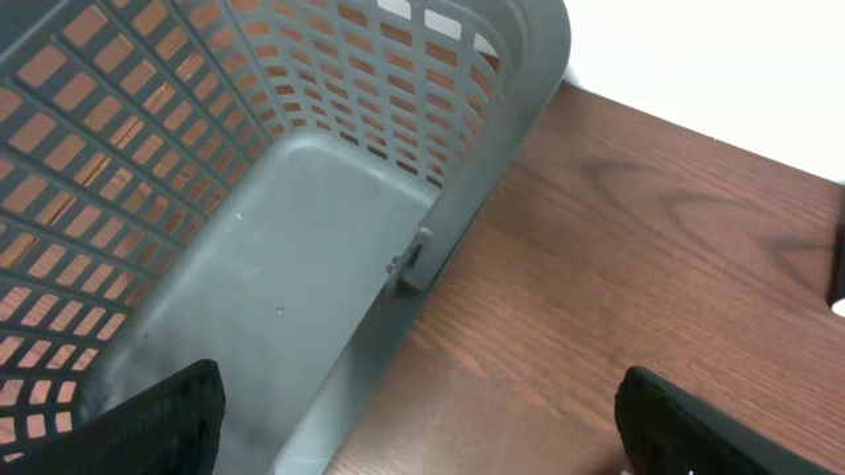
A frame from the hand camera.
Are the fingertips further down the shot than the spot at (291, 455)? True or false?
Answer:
False.
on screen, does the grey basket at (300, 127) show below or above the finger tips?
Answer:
The grey basket at (300, 127) appears above the finger tips in the picture.
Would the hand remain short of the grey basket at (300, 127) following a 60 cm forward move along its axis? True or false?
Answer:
false
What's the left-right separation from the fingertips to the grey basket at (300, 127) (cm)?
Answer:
From here, 13.4 cm left.
